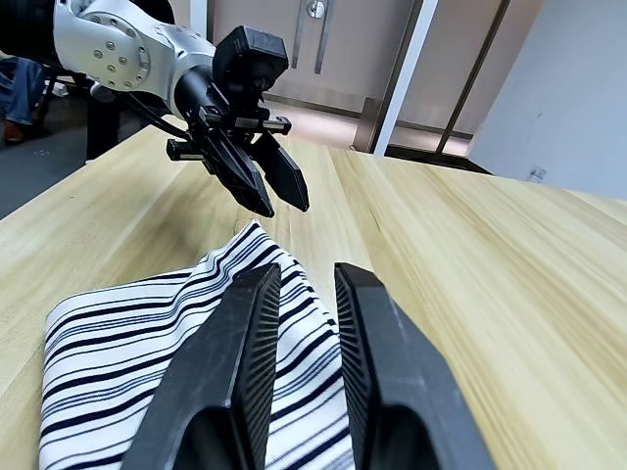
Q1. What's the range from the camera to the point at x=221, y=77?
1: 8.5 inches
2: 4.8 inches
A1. 1

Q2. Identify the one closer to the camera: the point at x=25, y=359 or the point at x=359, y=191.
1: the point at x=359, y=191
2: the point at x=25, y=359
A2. 2

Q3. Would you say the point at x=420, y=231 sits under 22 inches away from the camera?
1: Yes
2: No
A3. 1

